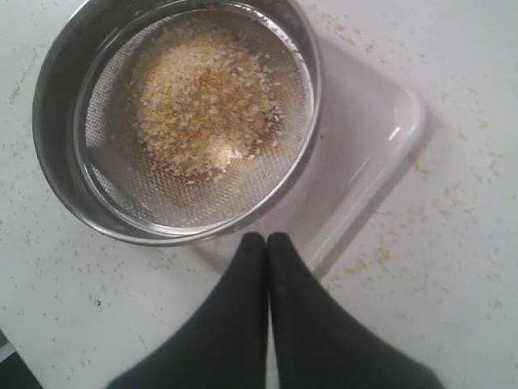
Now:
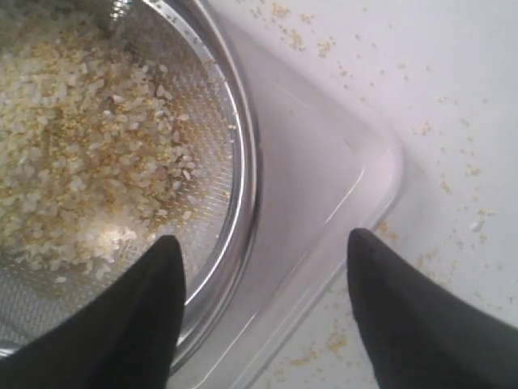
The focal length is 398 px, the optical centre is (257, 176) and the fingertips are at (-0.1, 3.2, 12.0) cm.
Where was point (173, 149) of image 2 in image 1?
[269, 102]
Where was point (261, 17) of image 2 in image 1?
[328, 30]
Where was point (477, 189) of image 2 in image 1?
[487, 137]
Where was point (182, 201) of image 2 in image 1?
[272, 135]
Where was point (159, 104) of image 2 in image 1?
[263, 76]
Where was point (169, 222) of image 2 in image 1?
[263, 148]
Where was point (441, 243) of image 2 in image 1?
[463, 177]
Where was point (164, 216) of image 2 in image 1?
[260, 144]
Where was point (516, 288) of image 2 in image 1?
out of view
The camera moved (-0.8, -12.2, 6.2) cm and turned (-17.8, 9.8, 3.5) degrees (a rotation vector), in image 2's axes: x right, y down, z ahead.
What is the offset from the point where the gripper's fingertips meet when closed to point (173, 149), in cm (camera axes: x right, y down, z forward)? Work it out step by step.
In image 1: (269, 102)
Lens distortion: small
With the camera's turn undone = (269, 102) rotated by (17.8, -9.8, -3.5) degrees = (188, -39)
Shift in y = -39 - 149 = -188 px
Pixels from centre = -39 - 176 = -215 px
Depth = (focal length * move down - pixels from centre * move ahead) / shift = (398 * (-12.2) - (-215) * 6.2) / (-188) = (-4855.6 - (-1333)) / (-188) = -3522.6 / (-188) = 18.7 cm
Right of the camera = (x - centre x) * depth / focal length = (173 - 257) * 18.7 / 398 = -3.9 cm
Down from the camera = (y - centre y) * depth / focal length = (149 - 176) * 18.7 / 398 = -1.3 cm
Offset = (right, down, depth) - fingertips = (-3.9, -1.3, 18.7) - (-0.1, 3.2, 12.0) = (-3.8, -4.5, 6.7) cm
If I closed now, would that point be between the fingertips? no
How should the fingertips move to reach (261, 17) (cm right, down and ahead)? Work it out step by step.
In image 1: (328, 30)
Lens distortion: small
With the camera's turn undone = (328, 30) rotated by (17.8, -9.8, -3.5) degrees = (251, -133)
Shift in y = -133 - 17 = -150 px
Pixels from centre = -133 - 176 = -309 px
Depth = (focal length * move down - pixels from centre * move ahead) / shift = (398 * (-12.2) - (-309) * 6.2) / (-150) = (-4855.6 - (-1915.8)) / (-150) = -2939.8 / (-150) = 19.6 cm
Right of the camera = (x - centre x) * depth / focal length = (261 - 257) * 19.6 / 398 = 0.2 cm
Down from the camera = (y - centre y) * depth / focal length = (17 - 176) * 19.6 / 398 = -7.8 cm
Offset = (right, down, depth) - fingertips = (0.2, -7.8, 19.6) - (-0.1, 3.2, 12.0) = (0.3, -11.0, 7.6) cm
If I closed now, would that point be between the fingertips? no
